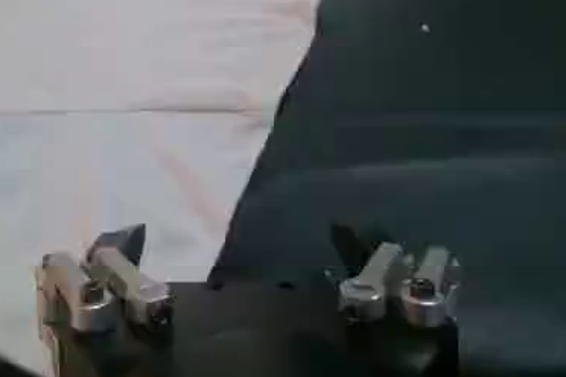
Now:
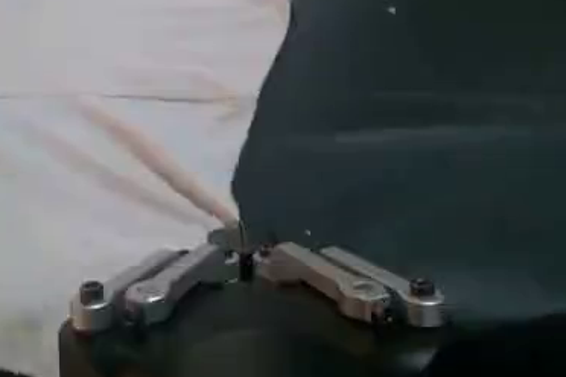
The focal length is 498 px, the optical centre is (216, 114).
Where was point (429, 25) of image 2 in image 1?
[461, 39]
